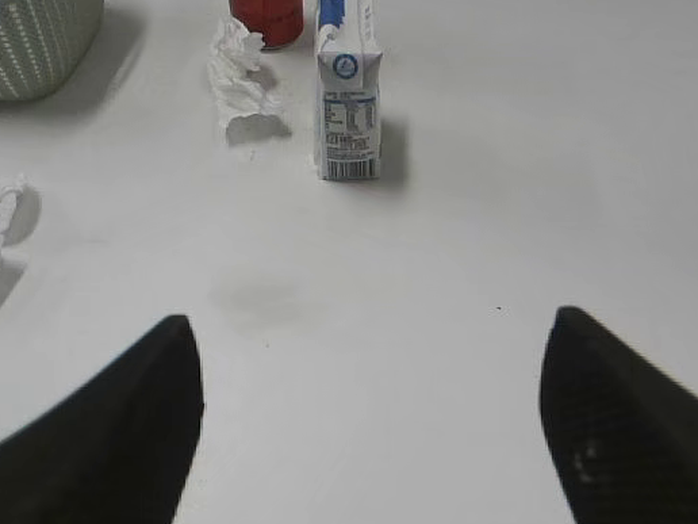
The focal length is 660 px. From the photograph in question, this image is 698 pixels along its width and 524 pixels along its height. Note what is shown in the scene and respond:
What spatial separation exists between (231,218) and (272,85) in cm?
12.6

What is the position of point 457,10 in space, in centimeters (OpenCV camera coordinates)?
(9.2, -21.2, 54.6)

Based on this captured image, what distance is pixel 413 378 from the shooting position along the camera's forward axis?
36.2 centimetres

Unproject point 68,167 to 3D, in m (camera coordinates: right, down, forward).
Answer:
(-0.184, -0.063, 0.447)

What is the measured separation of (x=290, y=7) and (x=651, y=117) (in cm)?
28.2

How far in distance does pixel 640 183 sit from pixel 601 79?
10.5 centimetres

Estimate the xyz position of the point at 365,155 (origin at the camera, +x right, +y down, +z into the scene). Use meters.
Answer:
(0.011, -0.068, 0.420)

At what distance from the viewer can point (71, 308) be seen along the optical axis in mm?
388

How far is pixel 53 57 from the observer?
1.514 feet

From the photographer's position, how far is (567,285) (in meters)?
0.40

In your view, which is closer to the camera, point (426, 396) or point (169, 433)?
point (169, 433)

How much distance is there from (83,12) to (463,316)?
1.139 feet

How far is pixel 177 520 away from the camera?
0.32 m

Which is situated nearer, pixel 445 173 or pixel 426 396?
pixel 426 396

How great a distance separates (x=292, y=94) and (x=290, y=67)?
30mm

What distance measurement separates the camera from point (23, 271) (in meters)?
0.40

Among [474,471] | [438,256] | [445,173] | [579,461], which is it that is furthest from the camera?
[445,173]

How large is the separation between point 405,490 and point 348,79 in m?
0.22

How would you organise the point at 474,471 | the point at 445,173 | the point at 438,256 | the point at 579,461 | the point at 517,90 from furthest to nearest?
the point at 517,90 → the point at 445,173 → the point at 438,256 → the point at 474,471 → the point at 579,461

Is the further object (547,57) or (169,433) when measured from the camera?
(547,57)

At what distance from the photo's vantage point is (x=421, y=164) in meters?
0.45

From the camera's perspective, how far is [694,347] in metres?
0.37

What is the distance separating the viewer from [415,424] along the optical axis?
348 mm
